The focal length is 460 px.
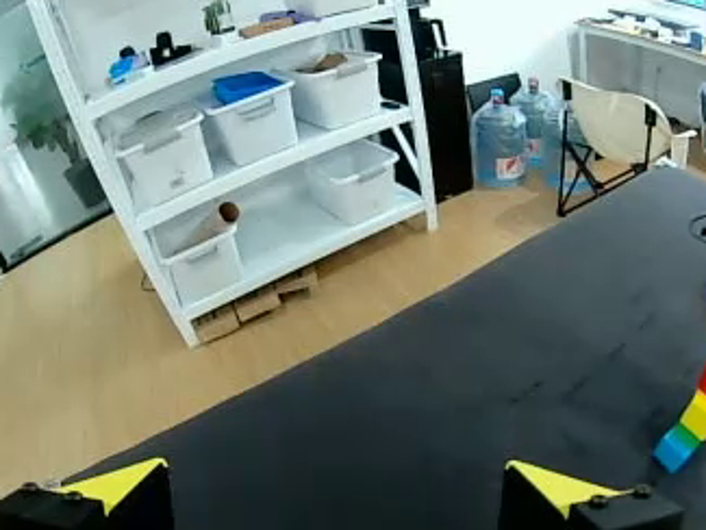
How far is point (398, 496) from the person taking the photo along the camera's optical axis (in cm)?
36.7

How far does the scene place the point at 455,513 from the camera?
34.3 centimetres

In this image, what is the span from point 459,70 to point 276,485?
6.106ft

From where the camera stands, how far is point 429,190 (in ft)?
6.14

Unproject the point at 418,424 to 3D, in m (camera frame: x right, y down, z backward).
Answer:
(0.065, 0.155, -0.425)

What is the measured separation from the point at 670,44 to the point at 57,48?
8.886ft

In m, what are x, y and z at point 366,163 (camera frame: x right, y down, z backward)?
(0.054, -0.410, -1.827)

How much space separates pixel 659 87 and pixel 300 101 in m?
2.56

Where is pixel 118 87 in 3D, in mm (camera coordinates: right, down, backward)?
(-703, -554, -1190)

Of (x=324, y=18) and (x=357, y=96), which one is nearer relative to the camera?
(x=324, y=18)

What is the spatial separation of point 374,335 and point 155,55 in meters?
1.33

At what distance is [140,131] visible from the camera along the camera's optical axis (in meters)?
1.36

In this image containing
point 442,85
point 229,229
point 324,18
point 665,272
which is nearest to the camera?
point 665,272

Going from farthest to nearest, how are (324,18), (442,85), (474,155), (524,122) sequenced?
(474,155) > (524,122) > (442,85) > (324,18)

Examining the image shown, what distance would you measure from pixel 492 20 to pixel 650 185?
6.382 ft

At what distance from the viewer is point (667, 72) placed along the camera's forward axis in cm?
235.8

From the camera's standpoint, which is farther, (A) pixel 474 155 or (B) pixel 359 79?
(A) pixel 474 155

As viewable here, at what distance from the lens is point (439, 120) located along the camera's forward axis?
1.90 metres

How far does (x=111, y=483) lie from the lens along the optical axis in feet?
0.27

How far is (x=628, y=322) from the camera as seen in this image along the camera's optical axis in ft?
1.55

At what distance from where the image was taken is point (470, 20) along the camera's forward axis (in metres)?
2.16

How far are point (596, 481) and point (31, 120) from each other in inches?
120.05
